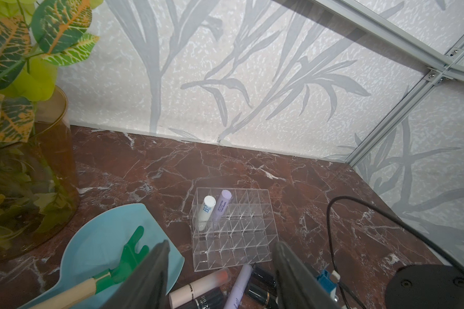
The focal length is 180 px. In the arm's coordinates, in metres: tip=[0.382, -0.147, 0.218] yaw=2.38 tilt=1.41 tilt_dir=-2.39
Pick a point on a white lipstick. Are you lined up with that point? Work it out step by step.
White lipstick: at (206, 213)
Spot straight below the gripper: below the image
Error right in the image ≈ 0.023 m
Error up in the image ≈ 0.118 m
Image right, in the arm's axes = (cos(yaw), sin(yaw)) = (cos(2.38), sin(2.38)) = (-0.724, 0.690)
Image up, in the arm's axes = (-sin(yaw), cos(yaw)) = (-0.690, -0.724)
Move = error right × image right + error up × image up = 0.023 × (-0.724, 0.690) + 0.118 × (-0.690, -0.724) = (-0.098, -0.070) m
Goal = tip + move = (0.382, -0.147) + (-0.098, -0.070) = (0.284, -0.217) m
Length of the move = √((-0.098)² + (-0.070)²) = 0.120 m
Lined up (within 0.02 m)? 0.120 ≥ 0.02, so no
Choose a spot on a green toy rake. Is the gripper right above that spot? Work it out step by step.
Green toy rake: at (131, 253)
Spot straight below the gripper: below the image
Error right in the image ≈ -0.070 m
Error up in the image ≈ 0.074 m
Image right, in the arm's axes = (cos(yaw), sin(yaw)) = (cos(2.38), sin(2.38)) = (-0.724, 0.690)
Image up, in the arm's axes = (-sin(yaw), cos(yaw)) = (-0.690, -0.724)
Move = error right × image right + error up × image up = -0.070 × (-0.724, 0.690) + 0.074 × (-0.690, -0.724) = (0.000, -0.102) m
Goal = tip + move = (0.382, -0.147) + (0.000, -0.102) = (0.382, -0.249) m
Length of the move = √(0.000² + (-0.102)²) = 0.102 m
Lined up (within 0.02 m)? 0.102 ≥ 0.02, so no
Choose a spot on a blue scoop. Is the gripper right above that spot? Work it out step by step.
Blue scoop: at (106, 240)
Spot straight below the gripper: below the image
Error right in the image ≈ -0.112 m
Error up in the image ≈ 0.091 m
Image right, in the arm's axes = (cos(yaw), sin(yaw)) = (cos(2.38), sin(2.38)) = (-0.724, 0.690)
Image up, in the arm's axes = (-sin(yaw), cos(yaw)) = (-0.690, -0.724)
Move = error right × image right + error up × image up = -0.112 × (-0.724, 0.690) + 0.091 × (-0.690, -0.724) = (0.018, -0.143) m
Goal = tip + move = (0.382, -0.147) + (0.018, -0.143) = (0.400, -0.290) m
Length of the move = √(0.018² + (-0.143)²) = 0.144 m
Lined up (within 0.02 m)? 0.144 ≥ 0.02, so no
